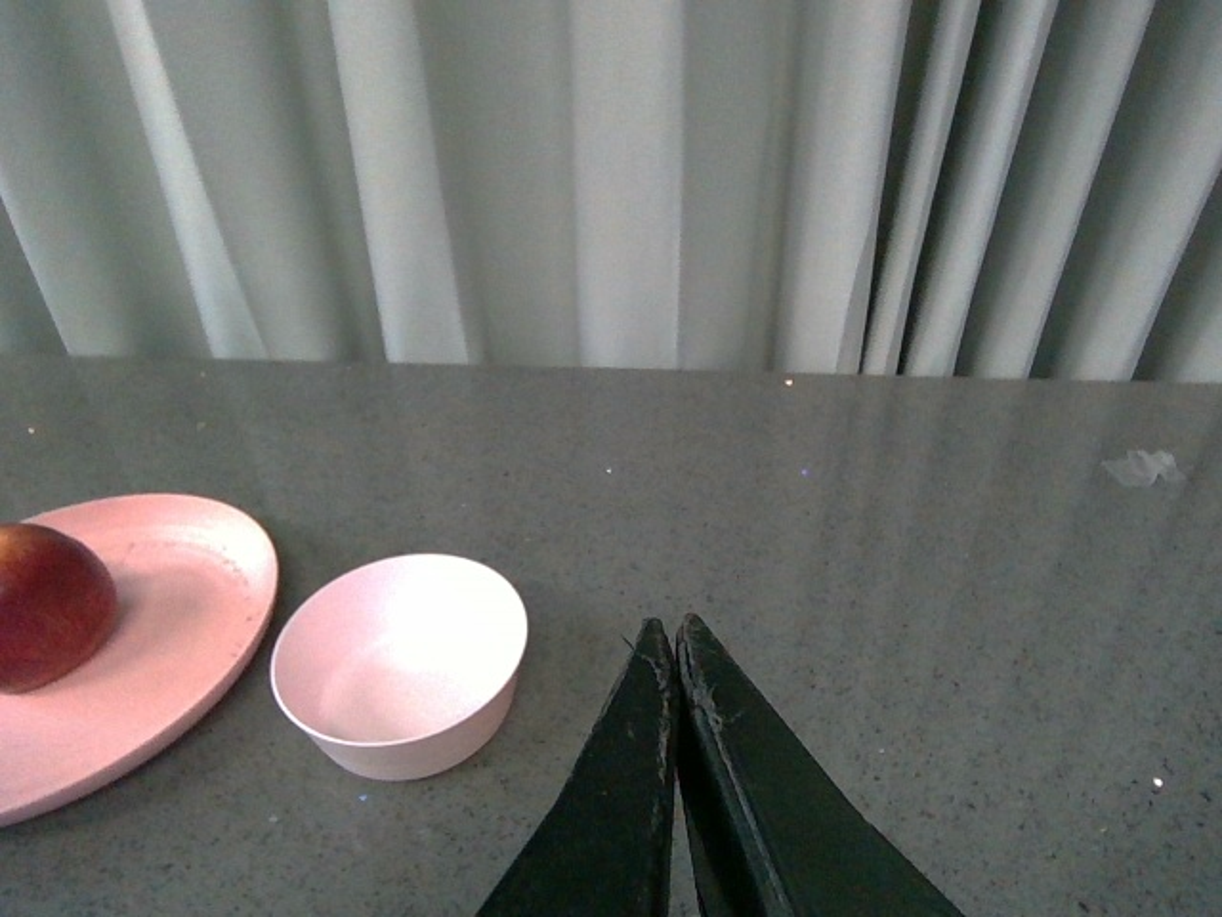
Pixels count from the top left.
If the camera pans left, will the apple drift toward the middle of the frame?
Yes
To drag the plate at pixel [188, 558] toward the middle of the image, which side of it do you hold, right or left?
Right
